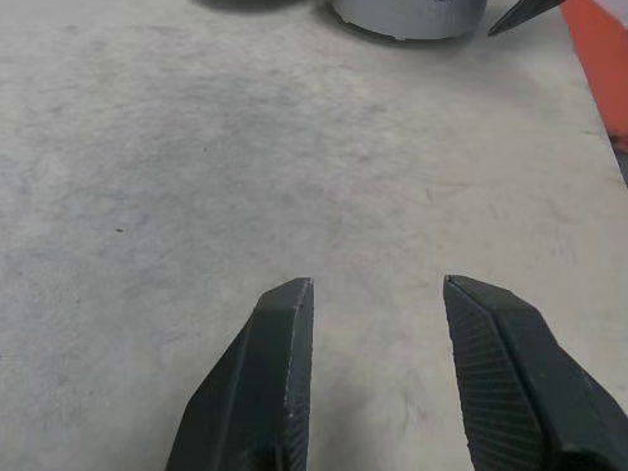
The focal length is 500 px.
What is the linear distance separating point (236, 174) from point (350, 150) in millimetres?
49

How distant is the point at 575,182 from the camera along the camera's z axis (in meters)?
0.207

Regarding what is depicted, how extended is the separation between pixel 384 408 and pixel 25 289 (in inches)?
4.38

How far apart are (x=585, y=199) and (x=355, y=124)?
0.101 m

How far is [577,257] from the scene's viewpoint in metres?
0.177

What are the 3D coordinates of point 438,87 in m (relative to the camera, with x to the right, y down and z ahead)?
(0.063, -0.075, 0.255)

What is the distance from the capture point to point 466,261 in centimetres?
17.1

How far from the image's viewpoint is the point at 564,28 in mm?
321

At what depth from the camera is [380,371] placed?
138 mm

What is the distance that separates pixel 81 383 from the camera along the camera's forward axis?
0.131 metres

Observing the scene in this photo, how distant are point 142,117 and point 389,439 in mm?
168

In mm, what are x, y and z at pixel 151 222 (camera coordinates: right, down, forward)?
(-57, -5, 175)

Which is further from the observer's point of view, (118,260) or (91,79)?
(91,79)

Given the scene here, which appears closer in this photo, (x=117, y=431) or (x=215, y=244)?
(x=117, y=431)

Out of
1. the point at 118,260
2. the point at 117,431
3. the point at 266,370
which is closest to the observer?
the point at 266,370

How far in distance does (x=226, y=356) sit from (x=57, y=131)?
0.565ft

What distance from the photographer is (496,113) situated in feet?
0.792

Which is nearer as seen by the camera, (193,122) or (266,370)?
(266,370)

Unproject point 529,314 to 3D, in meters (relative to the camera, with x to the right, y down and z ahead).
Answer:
(0.034, 0.012, 0.077)

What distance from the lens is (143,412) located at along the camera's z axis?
126mm

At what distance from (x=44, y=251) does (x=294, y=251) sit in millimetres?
81

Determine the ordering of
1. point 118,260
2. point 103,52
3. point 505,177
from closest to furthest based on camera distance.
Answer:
point 118,260 < point 505,177 < point 103,52

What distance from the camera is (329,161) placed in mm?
205
